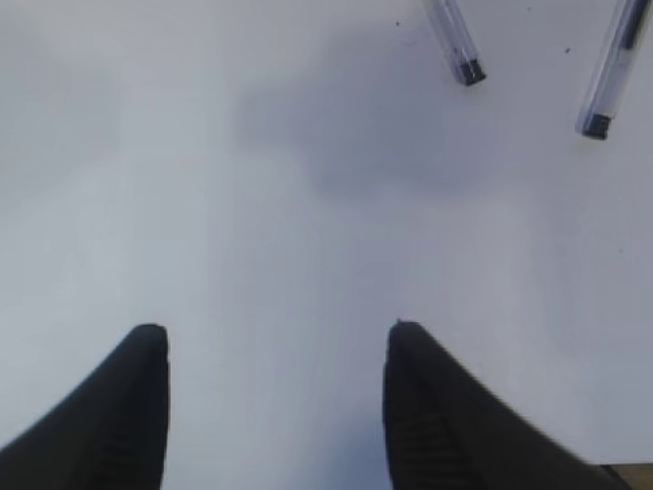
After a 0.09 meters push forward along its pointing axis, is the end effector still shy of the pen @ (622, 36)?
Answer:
Yes
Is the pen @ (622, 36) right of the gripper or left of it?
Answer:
right
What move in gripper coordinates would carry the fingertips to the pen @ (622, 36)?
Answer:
Right 0.139 meters, up 0.037 meters and forward 0.171 meters
